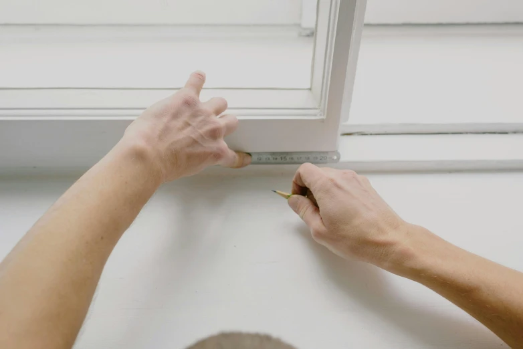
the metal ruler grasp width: 1.4 cm
